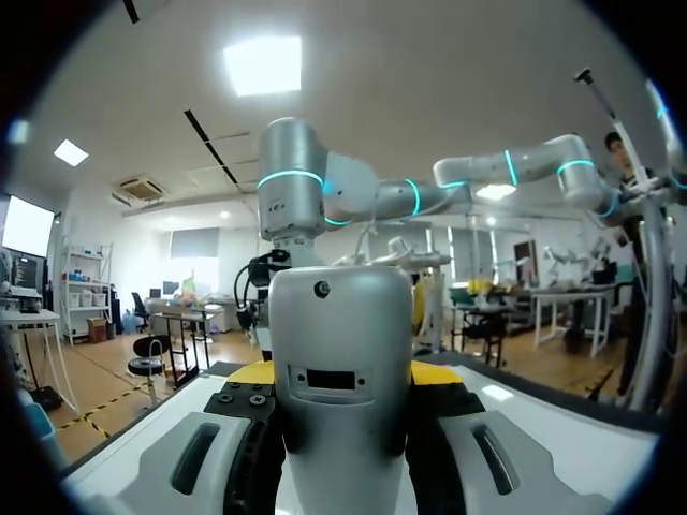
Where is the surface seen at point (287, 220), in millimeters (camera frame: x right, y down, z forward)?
(-78, -57, 277)

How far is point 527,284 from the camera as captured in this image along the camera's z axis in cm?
378.1

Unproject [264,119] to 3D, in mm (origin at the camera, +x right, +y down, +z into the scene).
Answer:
(-866, -1499, 1869)

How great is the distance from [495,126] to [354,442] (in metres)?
2.92

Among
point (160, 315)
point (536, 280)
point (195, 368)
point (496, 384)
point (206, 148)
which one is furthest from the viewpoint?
point (536, 280)

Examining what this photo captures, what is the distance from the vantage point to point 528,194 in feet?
10.59

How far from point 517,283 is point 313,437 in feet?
15.99

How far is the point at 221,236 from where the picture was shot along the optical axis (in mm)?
4322

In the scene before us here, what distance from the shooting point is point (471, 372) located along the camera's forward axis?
0.41 meters

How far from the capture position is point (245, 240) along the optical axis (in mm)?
4420

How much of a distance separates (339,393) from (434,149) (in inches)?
121.56

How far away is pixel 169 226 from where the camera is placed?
4.01 meters

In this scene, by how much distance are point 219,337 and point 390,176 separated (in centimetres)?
433.4

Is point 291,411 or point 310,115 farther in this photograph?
point 310,115

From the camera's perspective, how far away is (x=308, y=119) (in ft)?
6.47

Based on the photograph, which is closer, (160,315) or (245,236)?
(160,315)

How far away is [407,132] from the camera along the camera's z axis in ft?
7.28

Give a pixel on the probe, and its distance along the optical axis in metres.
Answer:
(341,353), 0.065 metres
